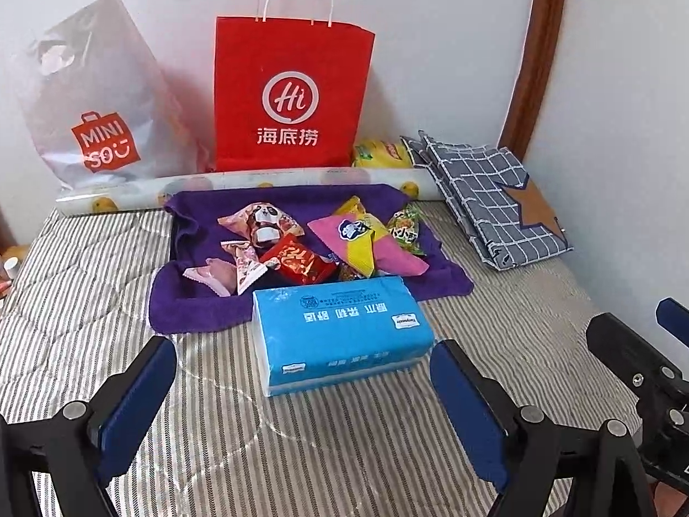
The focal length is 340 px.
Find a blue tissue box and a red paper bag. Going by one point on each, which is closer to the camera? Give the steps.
Blue tissue box: pixel (322, 334), depth: about 27.9 cm
Red paper bag: pixel (289, 80), depth: about 45.4 cm
Comparison: 27.9 < 45.4
Closer to the camera: blue tissue box
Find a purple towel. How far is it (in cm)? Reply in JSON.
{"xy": [181, 304], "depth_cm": 31.3}
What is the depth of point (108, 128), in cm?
40.2
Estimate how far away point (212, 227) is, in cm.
45.8
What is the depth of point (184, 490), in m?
0.21
